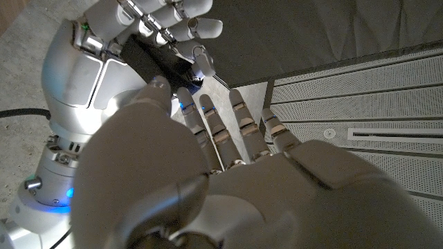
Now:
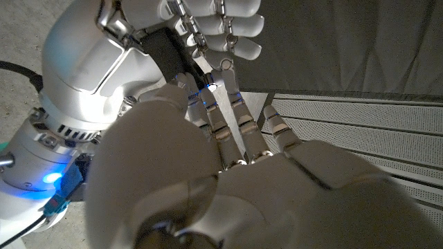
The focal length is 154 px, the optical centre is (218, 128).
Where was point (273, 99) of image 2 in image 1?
[273, 89]
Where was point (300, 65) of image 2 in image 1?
[288, 45]
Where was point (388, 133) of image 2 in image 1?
[394, 94]
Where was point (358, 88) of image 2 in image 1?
[352, 54]
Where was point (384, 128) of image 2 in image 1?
[390, 90]
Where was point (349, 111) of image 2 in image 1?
[351, 80]
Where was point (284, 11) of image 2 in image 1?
out of view
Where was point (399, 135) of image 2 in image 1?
[405, 94]
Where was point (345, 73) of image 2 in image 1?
[334, 43]
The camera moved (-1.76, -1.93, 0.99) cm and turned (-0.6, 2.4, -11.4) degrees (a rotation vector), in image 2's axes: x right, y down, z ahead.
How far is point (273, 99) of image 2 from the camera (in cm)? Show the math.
Same point in image 1: (273, 89)
Lens distortion: small
Without the rotation = (273, 89) rotated by (0.6, -2.4, 11.4) degrees = (273, 99)
Disparity in x = 273 - 273 = 0 px, too small to triangulate
Depth by eye ~ 163.5 cm
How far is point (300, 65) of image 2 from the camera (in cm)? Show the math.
Same point in image 1: (288, 45)
Lens distortion: small, but non-square pixels can throw off triangulation
Depth by eye ~ 60.9 cm
